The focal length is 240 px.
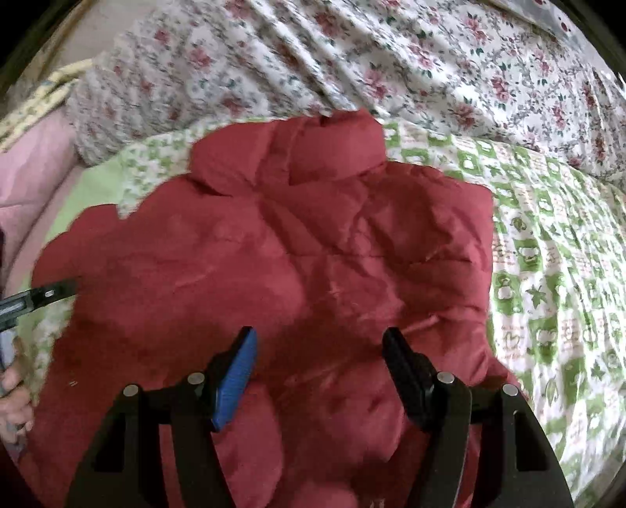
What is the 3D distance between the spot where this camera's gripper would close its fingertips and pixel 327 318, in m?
0.020

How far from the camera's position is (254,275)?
168mm

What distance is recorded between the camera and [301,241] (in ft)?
0.599

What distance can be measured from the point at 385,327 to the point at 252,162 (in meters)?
0.240

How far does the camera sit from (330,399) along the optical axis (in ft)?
0.399

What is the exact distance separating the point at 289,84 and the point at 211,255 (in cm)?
28.6

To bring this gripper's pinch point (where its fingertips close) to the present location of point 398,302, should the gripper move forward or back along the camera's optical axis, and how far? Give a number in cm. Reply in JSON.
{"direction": "forward", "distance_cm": 2.0}

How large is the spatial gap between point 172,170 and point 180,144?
5.2 centimetres

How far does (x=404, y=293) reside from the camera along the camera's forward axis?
0.497ft

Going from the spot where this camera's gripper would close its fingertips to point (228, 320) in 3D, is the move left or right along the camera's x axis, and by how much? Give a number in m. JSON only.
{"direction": "left", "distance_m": 0.060}

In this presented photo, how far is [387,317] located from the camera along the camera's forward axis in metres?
0.142

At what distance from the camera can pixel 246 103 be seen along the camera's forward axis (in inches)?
12.29

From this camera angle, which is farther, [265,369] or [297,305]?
[297,305]

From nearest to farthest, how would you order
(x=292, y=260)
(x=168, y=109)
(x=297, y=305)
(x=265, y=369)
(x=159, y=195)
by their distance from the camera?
(x=265, y=369)
(x=297, y=305)
(x=292, y=260)
(x=159, y=195)
(x=168, y=109)

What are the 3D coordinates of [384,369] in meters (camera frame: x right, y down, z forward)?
(0.037, 0.056, 0.120)

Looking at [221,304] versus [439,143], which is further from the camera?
[439,143]

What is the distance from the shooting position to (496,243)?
0.659ft

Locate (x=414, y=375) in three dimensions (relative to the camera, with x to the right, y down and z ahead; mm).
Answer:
(35, 39, 76)

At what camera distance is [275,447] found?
0.369 ft

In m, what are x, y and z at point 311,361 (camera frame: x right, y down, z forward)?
(-0.004, 0.054, 0.130)

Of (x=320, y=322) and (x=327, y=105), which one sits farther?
(x=327, y=105)

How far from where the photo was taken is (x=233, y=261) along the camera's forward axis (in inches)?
6.79

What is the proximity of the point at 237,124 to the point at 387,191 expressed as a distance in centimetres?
23.8

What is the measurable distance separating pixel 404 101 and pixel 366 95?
0.191 feet

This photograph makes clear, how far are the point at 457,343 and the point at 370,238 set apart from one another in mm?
92

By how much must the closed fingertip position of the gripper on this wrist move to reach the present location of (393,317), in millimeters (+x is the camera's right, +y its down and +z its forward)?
(45, -6, 12)

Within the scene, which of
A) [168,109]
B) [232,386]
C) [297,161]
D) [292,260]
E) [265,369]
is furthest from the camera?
[168,109]
